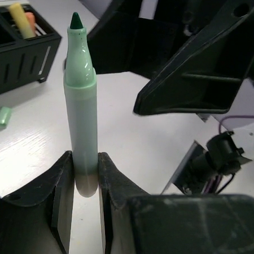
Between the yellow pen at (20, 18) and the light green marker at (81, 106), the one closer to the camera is the light green marker.
